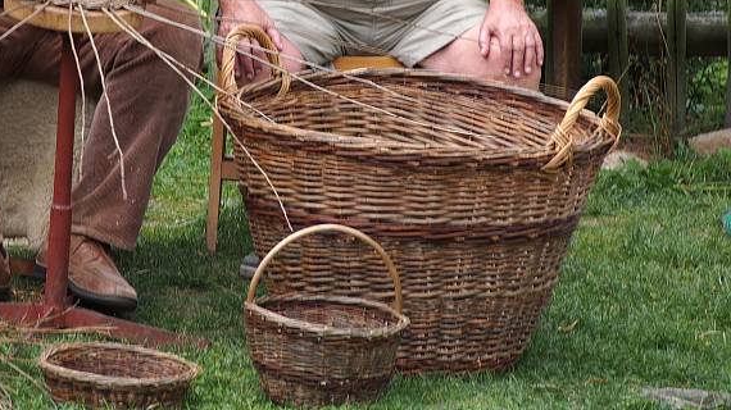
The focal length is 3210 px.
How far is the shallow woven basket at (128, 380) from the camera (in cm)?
594.9
